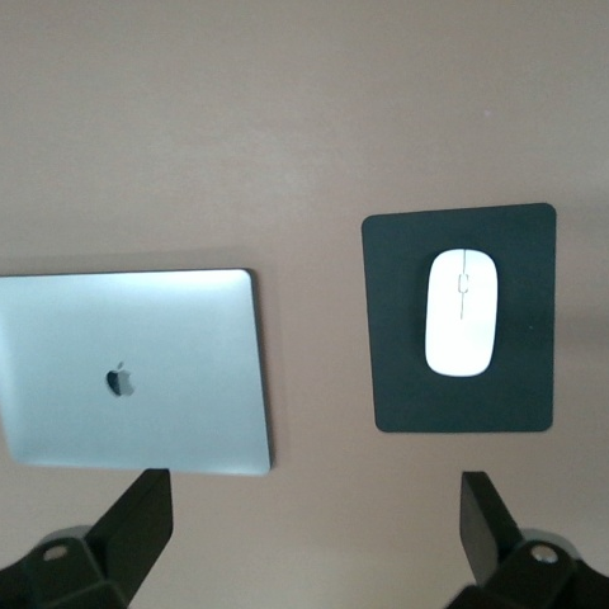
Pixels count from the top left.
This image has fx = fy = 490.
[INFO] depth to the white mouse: 40.7 cm
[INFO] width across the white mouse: 5.7 cm
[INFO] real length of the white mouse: 11.2 cm
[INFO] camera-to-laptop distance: 49.5 cm
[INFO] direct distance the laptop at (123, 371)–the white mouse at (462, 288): 34.2 cm
